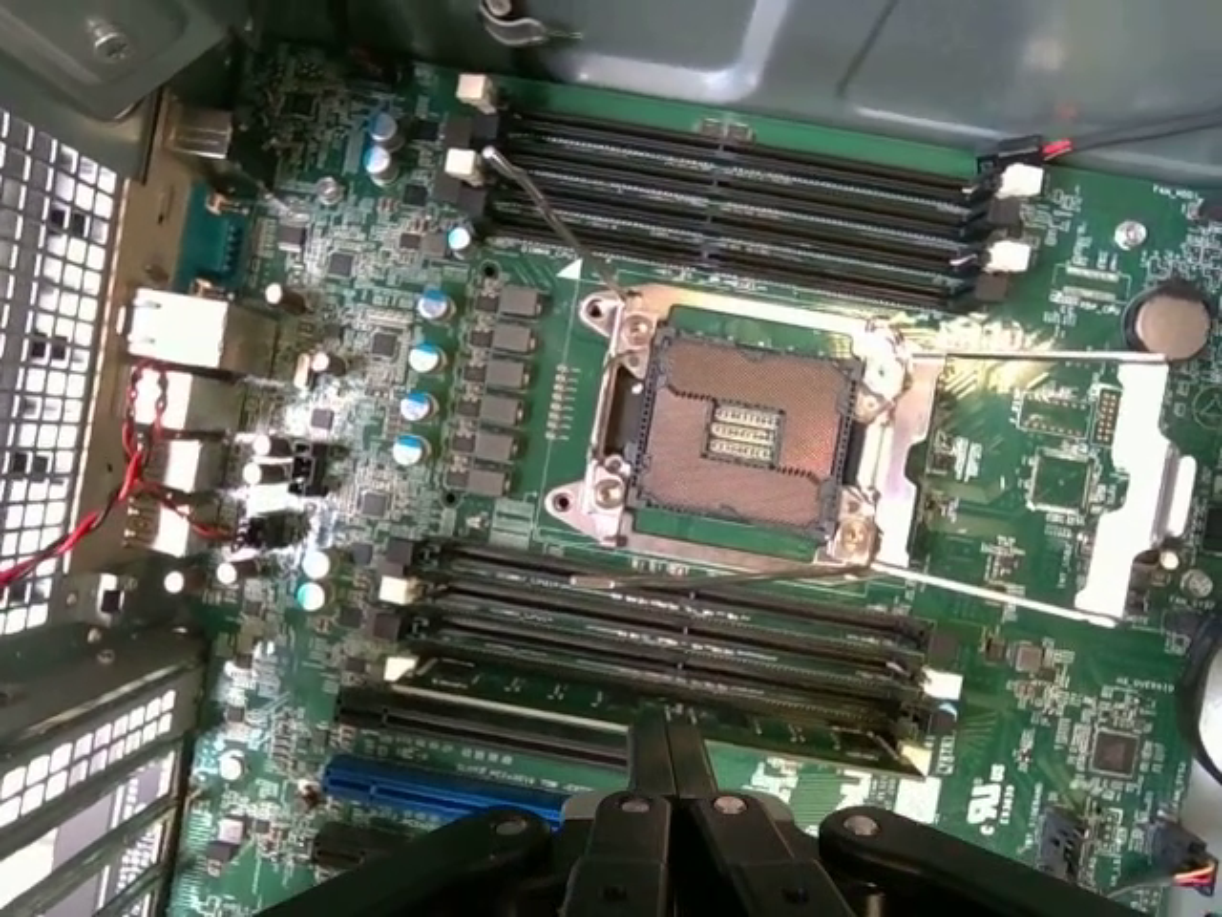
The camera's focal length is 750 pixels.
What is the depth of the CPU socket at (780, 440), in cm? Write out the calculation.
Physical span ~ 8.6 cm
Edges: (597, 407), (904, 463)
Span in pixels = sqrt((904 - 597)**2 + (463 - 407)**2) = 312 px
Depth = focal length * physical span / span in pixels = 750 * 8.6 / 312 = 20.7 cm
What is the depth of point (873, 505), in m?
0.210
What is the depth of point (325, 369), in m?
0.208
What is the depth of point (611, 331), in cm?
21.5
